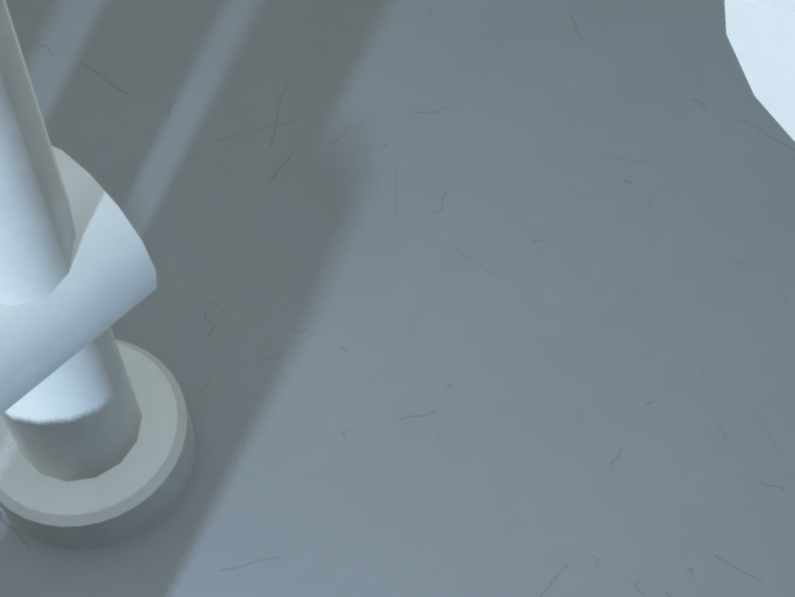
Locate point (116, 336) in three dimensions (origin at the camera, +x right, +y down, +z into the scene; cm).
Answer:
(-14.7, 2.0, 80.6)

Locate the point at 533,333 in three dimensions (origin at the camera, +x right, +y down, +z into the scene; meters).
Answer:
(0.071, 0.018, 0.800)

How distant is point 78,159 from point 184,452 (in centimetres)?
21.4

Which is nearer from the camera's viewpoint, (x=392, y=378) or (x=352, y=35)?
(x=392, y=378)

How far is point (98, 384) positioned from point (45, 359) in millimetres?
63

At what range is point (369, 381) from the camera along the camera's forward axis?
2.584 feet

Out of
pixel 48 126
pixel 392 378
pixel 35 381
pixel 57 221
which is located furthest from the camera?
pixel 48 126

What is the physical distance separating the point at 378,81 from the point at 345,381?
0.20 metres

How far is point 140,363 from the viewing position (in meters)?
0.76

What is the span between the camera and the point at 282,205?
849 mm

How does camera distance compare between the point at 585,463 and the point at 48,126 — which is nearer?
the point at 585,463

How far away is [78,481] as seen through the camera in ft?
2.37

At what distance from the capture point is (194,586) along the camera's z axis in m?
0.73

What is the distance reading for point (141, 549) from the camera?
2.434ft

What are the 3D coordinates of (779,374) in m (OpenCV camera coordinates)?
(0.194, 0.038, 0.783)

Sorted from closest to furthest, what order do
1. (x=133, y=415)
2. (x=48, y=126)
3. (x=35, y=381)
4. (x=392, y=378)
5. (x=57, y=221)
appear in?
(x=57, y=221)
(x=35, y=381)
(x=133, y=415)
(x=392, y=378)
(x=48, y=126)

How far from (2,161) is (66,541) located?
262 mm

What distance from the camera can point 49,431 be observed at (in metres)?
0.68

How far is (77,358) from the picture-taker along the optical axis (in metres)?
0.65

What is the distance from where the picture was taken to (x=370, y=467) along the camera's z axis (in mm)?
762

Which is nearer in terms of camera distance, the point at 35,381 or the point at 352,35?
the point at 35,381

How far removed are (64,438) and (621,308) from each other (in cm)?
29.6
